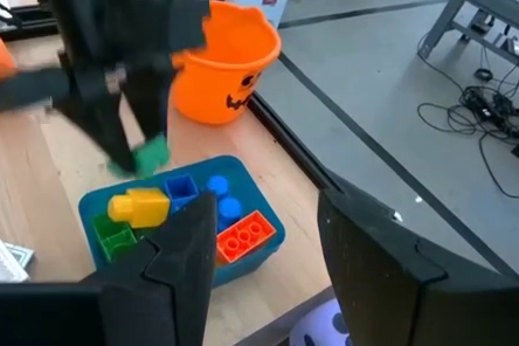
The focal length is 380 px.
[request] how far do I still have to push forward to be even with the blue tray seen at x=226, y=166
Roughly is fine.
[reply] 0.31 metres.
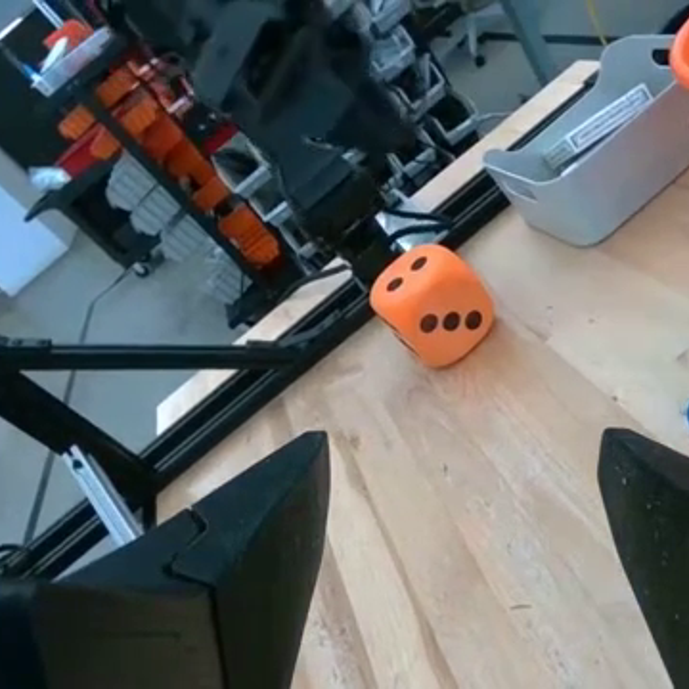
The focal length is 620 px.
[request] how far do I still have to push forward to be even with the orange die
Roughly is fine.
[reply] 0.40 metres.
